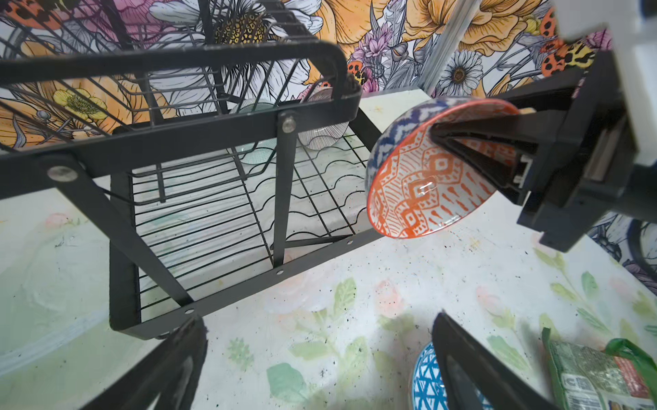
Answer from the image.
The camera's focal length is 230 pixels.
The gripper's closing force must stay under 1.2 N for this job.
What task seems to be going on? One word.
Tidying
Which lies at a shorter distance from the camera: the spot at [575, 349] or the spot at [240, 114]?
The spot at [240, 114], it seems.
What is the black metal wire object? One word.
Rack
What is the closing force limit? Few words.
1.2 N
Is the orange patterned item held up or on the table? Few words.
Held up by a gripper
